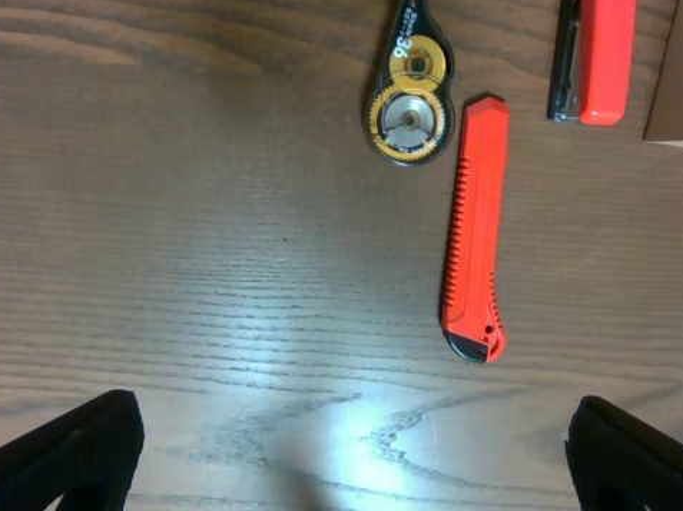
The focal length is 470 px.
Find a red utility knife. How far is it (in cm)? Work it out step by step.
Location: (471, 324)
Edges: (473, 361), (476, 102)
Size in the image = √((476 - 473)² + (361 - 102)²) = 259 px
True size ≈ 14.5 cm
Depth = focal length · true size / size in the image = 470 · 14.5 / 259 = 26.3 cm
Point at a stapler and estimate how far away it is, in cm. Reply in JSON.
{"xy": [593, 57], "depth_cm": 21.7}
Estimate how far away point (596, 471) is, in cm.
8.5
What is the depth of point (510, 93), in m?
0.26
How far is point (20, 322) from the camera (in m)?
0.25
